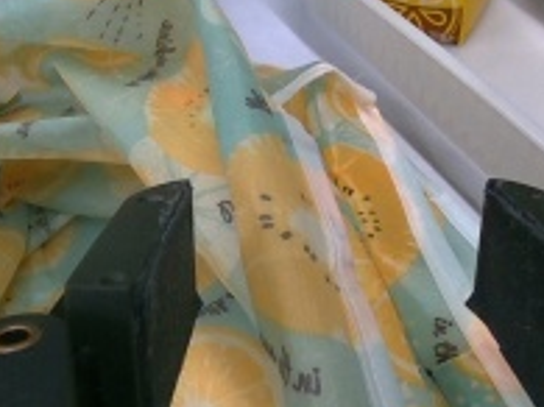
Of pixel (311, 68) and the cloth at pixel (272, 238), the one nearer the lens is the cloth at pixel (272, 238).
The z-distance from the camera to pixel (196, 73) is 6.8 inches.
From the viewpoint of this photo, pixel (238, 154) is 4.6 inches away.
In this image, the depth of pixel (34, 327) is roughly 2.9 inches.
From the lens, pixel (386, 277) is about 5.8 inches away.
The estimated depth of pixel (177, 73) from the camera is 6.8 inches.
